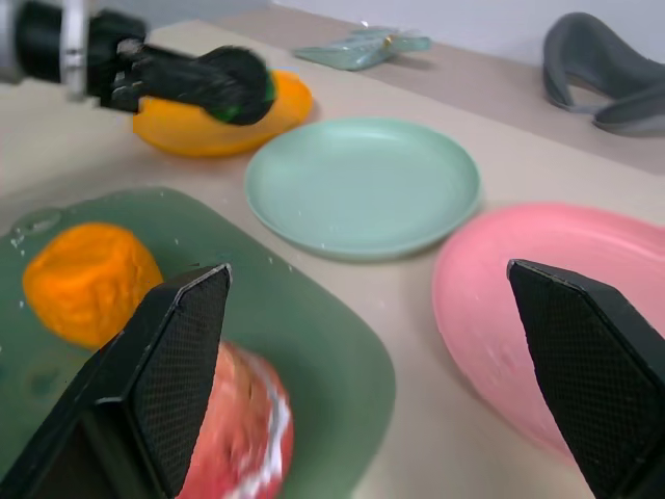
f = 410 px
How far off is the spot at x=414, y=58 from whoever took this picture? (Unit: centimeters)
59.2

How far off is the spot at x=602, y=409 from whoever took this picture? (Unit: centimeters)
6.8

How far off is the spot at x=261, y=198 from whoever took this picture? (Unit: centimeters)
34.6

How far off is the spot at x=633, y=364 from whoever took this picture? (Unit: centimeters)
6.1

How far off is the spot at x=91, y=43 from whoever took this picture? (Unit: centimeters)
25.9

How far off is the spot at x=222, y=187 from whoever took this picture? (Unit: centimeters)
36.9

